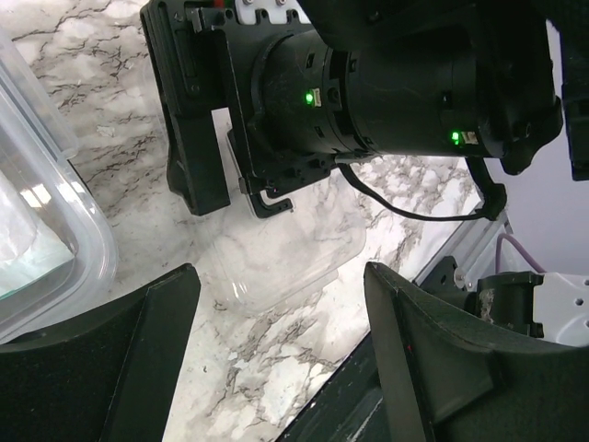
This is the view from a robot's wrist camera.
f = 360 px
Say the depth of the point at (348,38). 10.1 cm
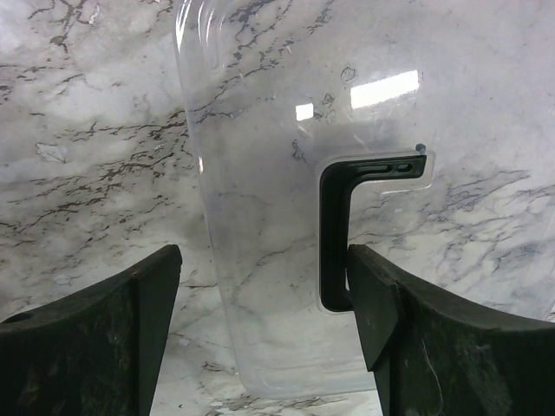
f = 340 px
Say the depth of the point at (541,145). 15.1 cm
